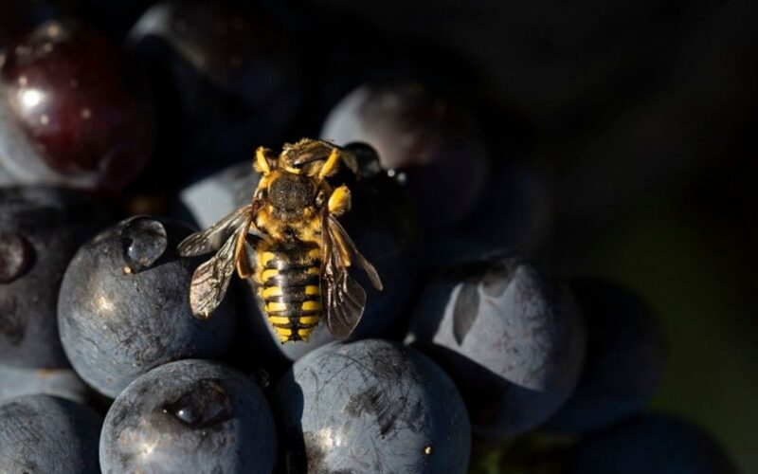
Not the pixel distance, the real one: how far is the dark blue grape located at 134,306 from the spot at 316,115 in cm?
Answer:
distance from the dark blue grape located at 134,306 to the spot at 316,115 is roughly 3.3cm
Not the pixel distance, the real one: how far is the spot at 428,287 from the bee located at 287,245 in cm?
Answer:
distance from the spot at 428,287 to the bee located at 287,245 is roughly 1.2cm
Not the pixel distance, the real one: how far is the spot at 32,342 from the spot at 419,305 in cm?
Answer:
distance from the spot at 32,342 to the spot at 419,305 is roughly 2.8cm
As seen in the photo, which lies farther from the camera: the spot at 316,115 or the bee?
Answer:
Seen from the camera, of the spot at 316,115 and the bee the further one is the spot at 316,115.
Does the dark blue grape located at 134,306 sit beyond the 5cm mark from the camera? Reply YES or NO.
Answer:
YES
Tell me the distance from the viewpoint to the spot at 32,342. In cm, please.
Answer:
The z-distance from the camera to the spot at 32,342 is 10.1cm.
